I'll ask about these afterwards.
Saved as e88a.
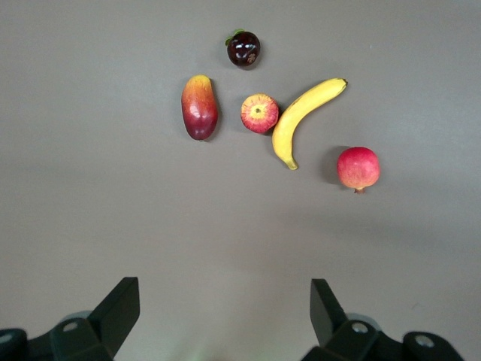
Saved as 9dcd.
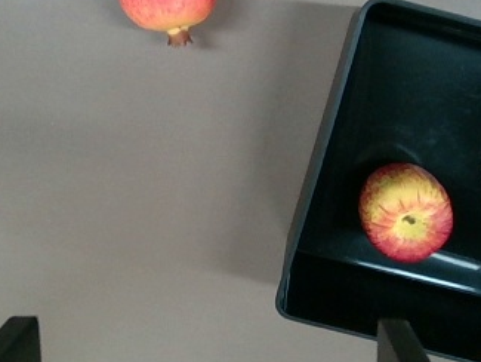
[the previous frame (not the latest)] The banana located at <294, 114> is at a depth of 0.541 m.
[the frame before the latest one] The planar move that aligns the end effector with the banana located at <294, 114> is 0.105 m right and 0.157 m up.
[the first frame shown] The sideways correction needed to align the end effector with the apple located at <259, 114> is 0.038 m right.
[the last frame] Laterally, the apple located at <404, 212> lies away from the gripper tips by 0.132 m right.
